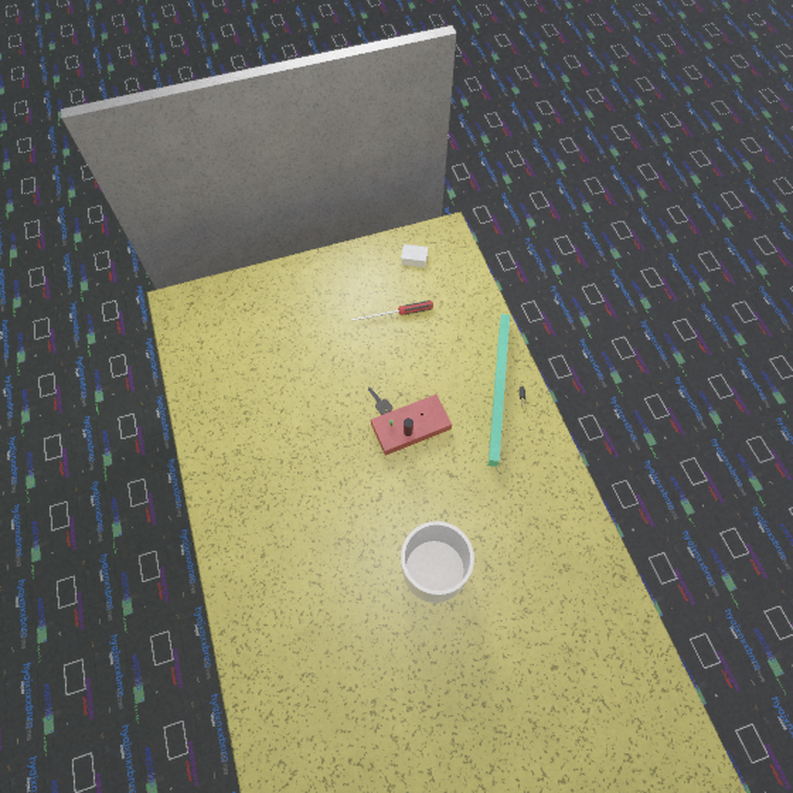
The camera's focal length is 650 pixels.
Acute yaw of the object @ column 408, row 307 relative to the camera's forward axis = 78°
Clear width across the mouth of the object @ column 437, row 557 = 8.7 cm
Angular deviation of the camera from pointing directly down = 27°
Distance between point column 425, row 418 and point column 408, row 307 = 21.2 cm
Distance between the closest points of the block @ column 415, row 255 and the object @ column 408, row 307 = 7.9 cm
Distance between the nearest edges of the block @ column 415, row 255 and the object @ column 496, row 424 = 17.1 cm
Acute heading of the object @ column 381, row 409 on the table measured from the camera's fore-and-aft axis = 34°
